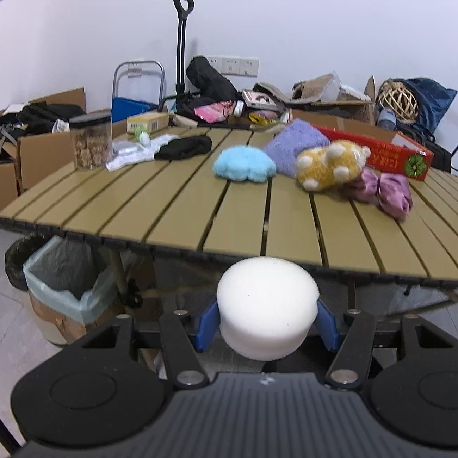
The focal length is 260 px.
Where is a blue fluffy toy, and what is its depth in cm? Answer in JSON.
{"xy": [245, 165], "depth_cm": 37.0}
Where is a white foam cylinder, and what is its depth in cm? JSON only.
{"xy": [267, 307], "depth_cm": 12.6}
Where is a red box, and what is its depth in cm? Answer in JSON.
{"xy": [387, 153], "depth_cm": 50.4}
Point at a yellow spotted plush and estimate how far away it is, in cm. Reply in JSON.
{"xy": [332, 164], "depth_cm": 33.2}
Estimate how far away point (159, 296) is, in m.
0.399
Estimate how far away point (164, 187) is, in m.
0.346
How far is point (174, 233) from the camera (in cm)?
25.7
